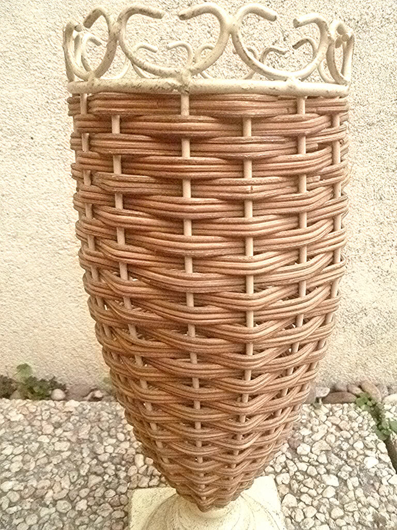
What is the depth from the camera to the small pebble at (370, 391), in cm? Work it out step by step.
Opposite edges: (360, 382), (381, 399)
Real size across the view ≈ 5.9 cm
Size in pixels = √((381 − 360)² + (399 − 382)²) = 27 px
Focal length ≈ 430 px
Depth = focal length × real size / size in pixels = 430 × 5.9 / 27 = 94.0 cm
